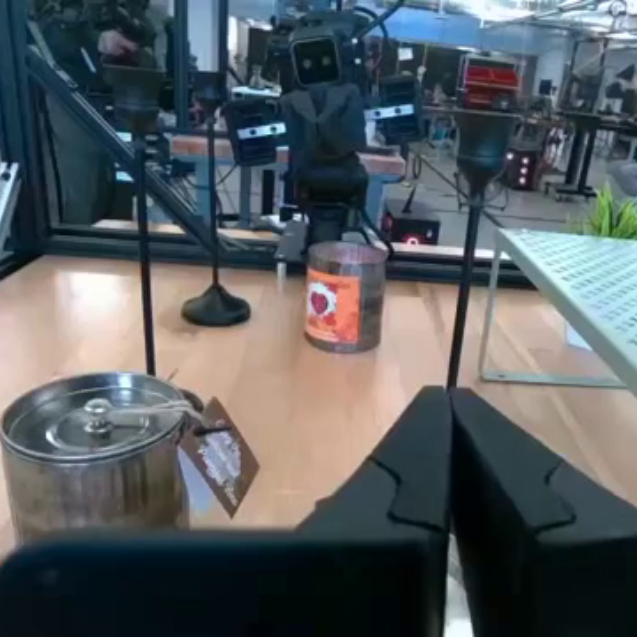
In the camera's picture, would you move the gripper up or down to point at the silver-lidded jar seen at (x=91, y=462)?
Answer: down
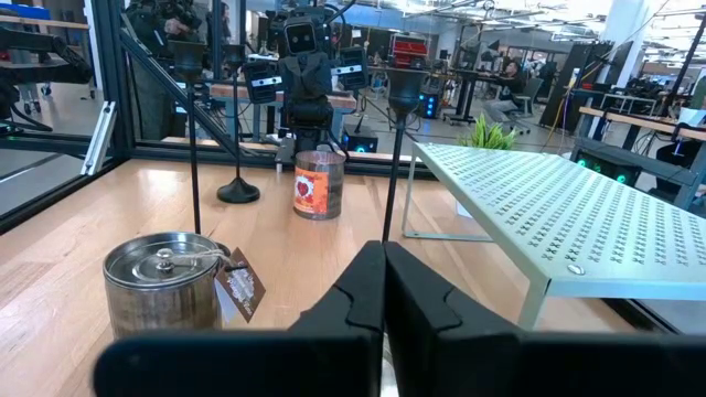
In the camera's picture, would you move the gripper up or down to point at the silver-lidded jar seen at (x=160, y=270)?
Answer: down
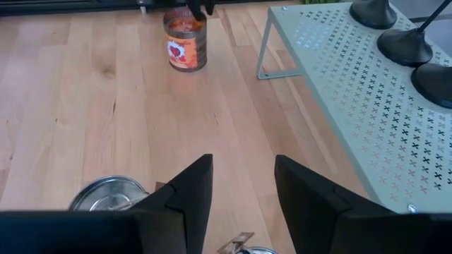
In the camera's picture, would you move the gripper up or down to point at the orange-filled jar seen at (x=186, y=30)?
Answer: up
